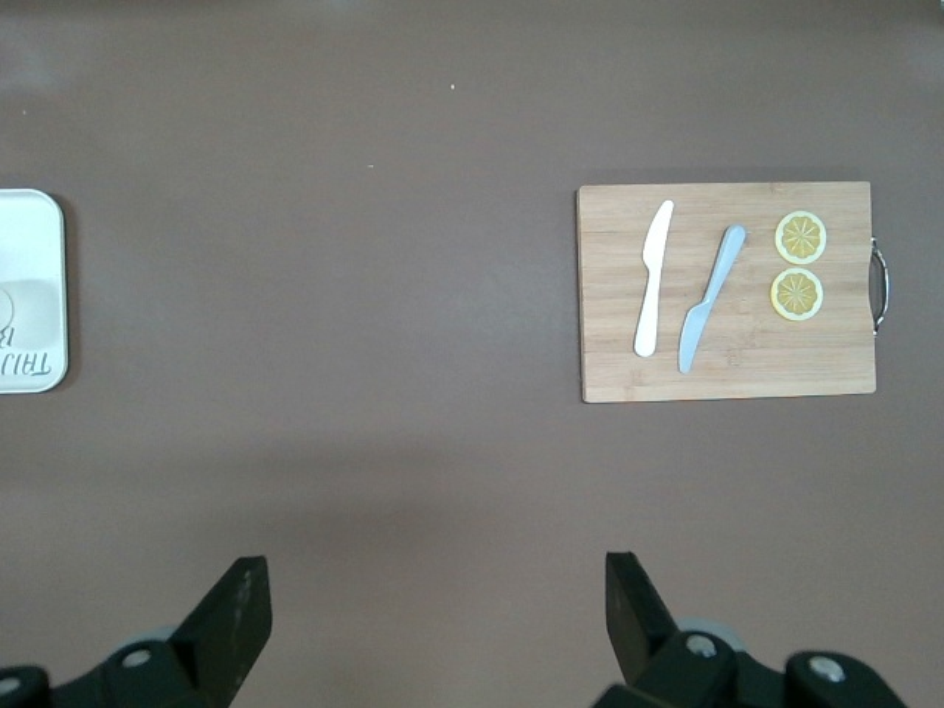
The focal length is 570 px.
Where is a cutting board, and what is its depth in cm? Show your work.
Location: (752, 354)
Opposite edges: (579, 294), (867, 286)
Size in pixels = √((867 - 579)² + (294 - 286)²) = 288 px
Real size ≈ 32.4 cm
Depth = focal length × real size / size in pixels = 570 × 32.4 / 288 = 64.1 cm
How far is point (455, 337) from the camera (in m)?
0.63
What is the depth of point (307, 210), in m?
0.63
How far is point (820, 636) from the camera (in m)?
0.64
